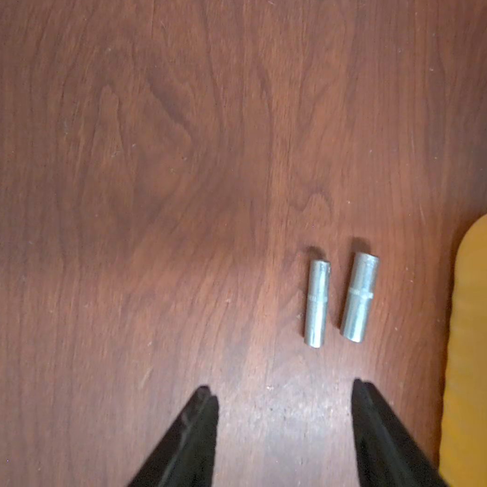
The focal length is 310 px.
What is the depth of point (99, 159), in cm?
16.5
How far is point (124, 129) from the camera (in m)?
0.17
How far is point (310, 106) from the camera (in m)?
0.19
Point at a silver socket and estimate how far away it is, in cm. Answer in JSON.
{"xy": [361, 292], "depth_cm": 18.3}
